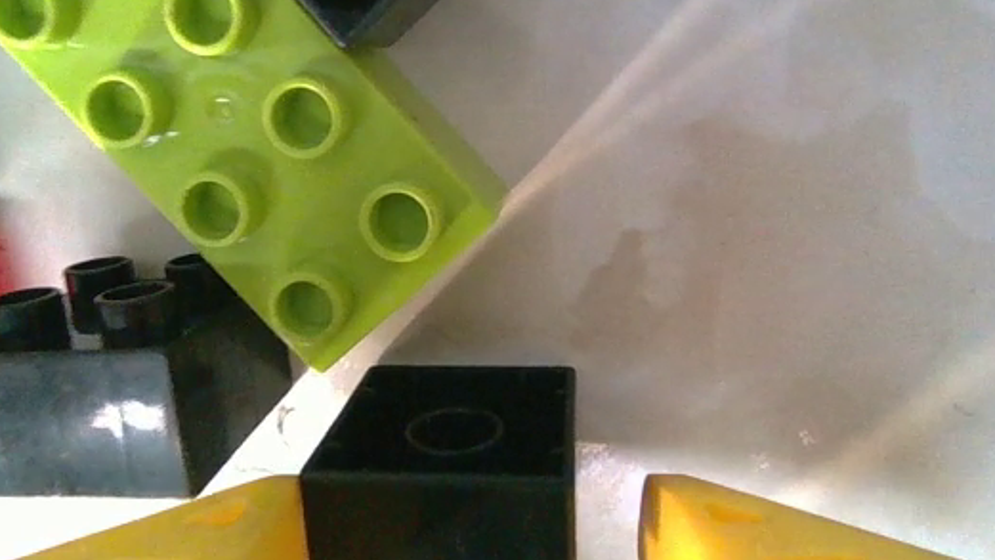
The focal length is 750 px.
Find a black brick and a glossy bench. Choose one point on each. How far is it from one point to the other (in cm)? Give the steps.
Black brick: at (434, 459), depth ≈ 8.6 cm
Glossy bench: at (778, 144), depth ≈ 10.1 cm
Offset in the image plane ≈ 5.9 cm
Depth offset = 10.1 − 8.6 = 1.5 cm
Distance = √(offset in the image plane² + depth offset²) = √(5.9² + 1.5²) = 6.1 cm
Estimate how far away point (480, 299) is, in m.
0.111
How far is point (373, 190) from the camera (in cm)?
8.5
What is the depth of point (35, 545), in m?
0.133
